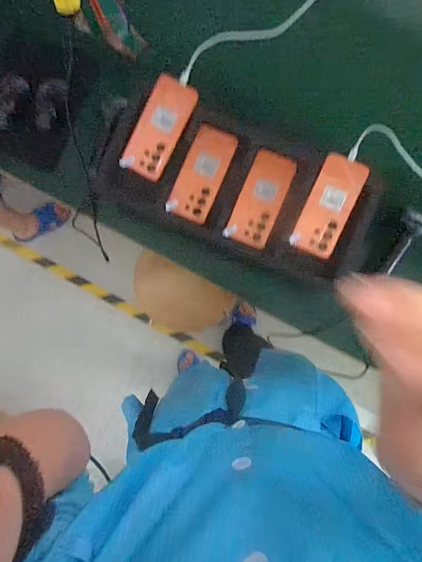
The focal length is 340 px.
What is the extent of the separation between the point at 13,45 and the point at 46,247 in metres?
0.742

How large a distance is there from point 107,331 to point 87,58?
0.987 meters

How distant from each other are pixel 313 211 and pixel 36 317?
1198 mm

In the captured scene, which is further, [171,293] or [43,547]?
[171,293]

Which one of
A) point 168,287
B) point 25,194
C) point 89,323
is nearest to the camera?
point 168,287

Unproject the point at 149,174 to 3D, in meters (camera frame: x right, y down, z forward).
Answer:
(-0.111, -0.192, 0.616)

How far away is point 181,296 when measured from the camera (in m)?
1.080

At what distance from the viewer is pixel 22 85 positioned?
0.714m

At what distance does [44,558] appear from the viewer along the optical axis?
22.7cm

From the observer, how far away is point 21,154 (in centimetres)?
74.2

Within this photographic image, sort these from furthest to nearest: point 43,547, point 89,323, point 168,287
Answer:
point 89,323, point 168,287, point 43,547

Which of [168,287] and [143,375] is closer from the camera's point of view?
[168,287]

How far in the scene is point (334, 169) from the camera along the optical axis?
597mm

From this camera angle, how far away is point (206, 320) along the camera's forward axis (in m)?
1.121

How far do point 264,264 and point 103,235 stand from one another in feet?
2.731

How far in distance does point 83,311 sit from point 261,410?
1077 mm

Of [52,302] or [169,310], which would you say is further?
[52,302]

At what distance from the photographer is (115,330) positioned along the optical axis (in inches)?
55.28

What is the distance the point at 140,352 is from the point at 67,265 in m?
0.456

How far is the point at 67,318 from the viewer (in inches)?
54.93

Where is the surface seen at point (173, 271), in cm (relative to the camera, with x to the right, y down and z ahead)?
(-11.3, -2.9, 103.7)

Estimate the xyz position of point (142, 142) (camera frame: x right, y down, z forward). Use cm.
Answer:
(-12.3, -24.9, 61.5)

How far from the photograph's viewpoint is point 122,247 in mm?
1320
